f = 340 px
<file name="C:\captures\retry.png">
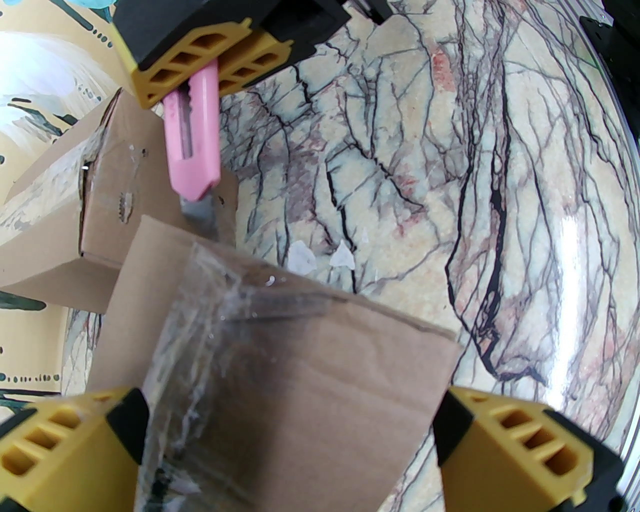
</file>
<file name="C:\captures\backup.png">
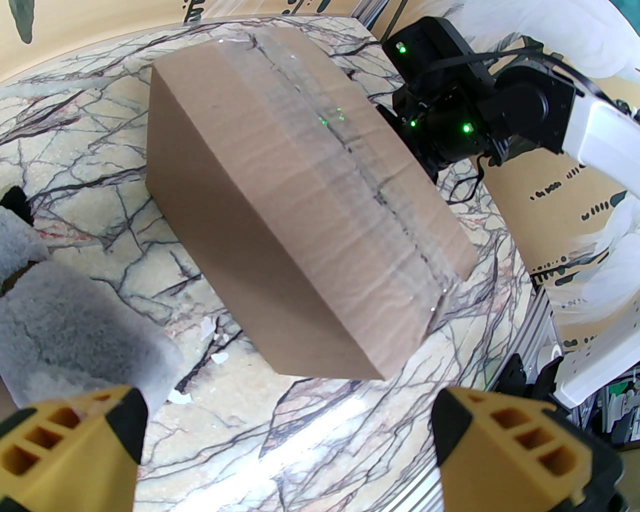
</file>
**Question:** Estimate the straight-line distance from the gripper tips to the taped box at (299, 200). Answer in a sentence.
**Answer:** That's about 10.6 centimetres.

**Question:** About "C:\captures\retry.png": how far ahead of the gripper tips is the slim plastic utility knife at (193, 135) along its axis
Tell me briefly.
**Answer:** Looks like 6.2 centimetres.

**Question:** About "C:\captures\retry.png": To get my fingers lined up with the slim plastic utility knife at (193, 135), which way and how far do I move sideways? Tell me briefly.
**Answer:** Around 2.8 centimetres left.

